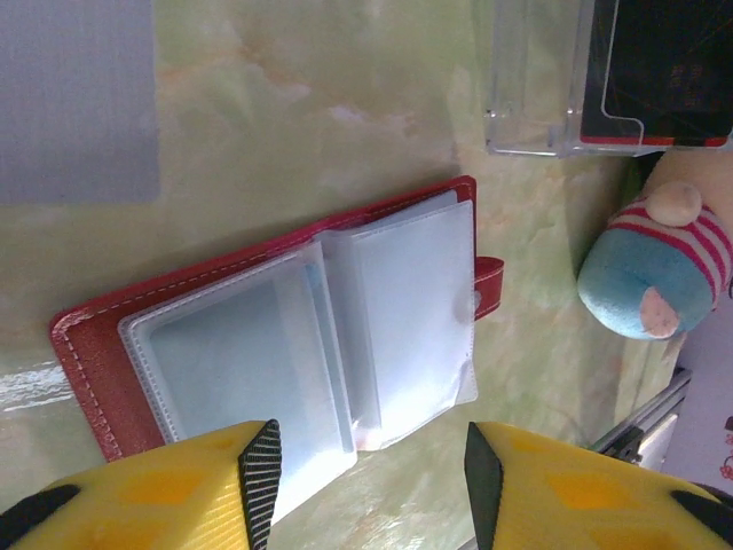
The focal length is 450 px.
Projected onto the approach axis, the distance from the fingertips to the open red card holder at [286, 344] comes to 4.3 cm.
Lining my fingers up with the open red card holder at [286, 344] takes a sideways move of 2.7 cm to the left.
